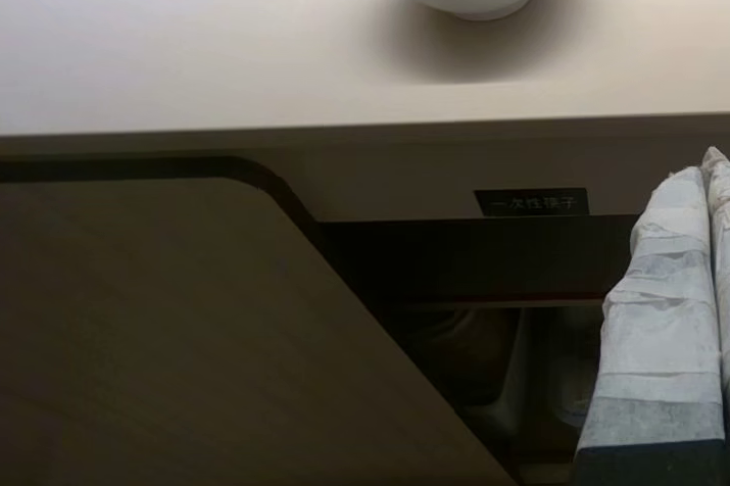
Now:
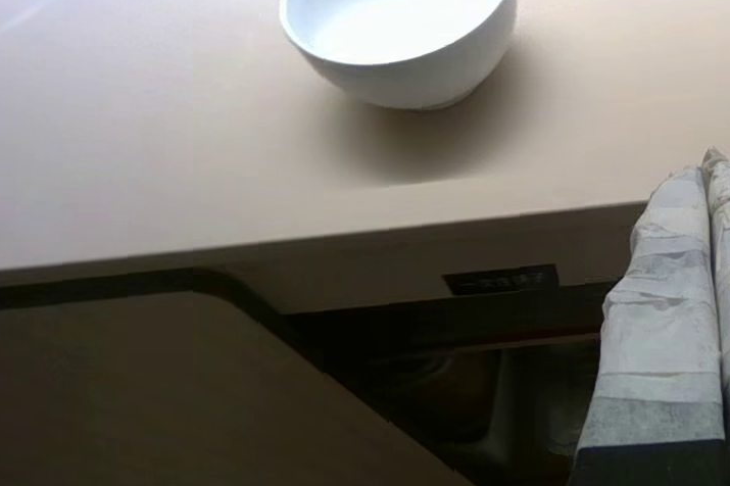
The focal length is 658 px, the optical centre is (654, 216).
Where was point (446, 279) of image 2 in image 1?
[478, 196]
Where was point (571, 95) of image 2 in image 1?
[617, 16]
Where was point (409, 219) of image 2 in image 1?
[451, 115]
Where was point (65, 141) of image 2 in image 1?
[130, 27]
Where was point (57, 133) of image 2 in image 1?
[123, 20]
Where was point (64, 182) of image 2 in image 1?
[126, 63]
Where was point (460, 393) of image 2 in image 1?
[476, 354]
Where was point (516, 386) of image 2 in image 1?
[531, 354]
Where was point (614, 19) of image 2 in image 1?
out of view
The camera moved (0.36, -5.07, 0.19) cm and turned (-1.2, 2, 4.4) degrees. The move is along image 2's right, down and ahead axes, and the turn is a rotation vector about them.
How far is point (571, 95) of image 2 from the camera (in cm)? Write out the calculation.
In image 1: (617, 16)
Lens distortion: small
With the camera's turn undone = (617, 16) rotated by (1.2, -2, -4.4) degrees = (578, 5)
Parallax in y = 5 − 95 = -90 px
Pixels from centre = 5 − 216 = -211 px
Depth = (focal length × move down − pixels from centre × move ahead) ÷ parallax = (658 × (-5.07) − (-211) × 0.19) ÷ (-90) = (-3336.06 − (-40.09)) ÷ (-90) = -3295.97 ÷ (-90) = 36.6 cm
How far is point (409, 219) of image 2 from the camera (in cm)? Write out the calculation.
In image 1: (451, 115)
Lens distortion: small
With the camera's turn undone = (451, 115) rotated by (1.2, -2, -4.4) degrees = (417, 117)
Parallax in y = 117 − 219 = -102 px
Pixels from centre = 117 − 216 = -99 px
Depth = (focal length × move down − pixels from centre × move ahead) ÷ parallax = (658 × (-5.07) − (-99) × 0.19) ÷ (-102) = (-3336.06 − (-18.81)) ÷ (-102) = -3317.25 ÷ (-102) = 32.5 cm
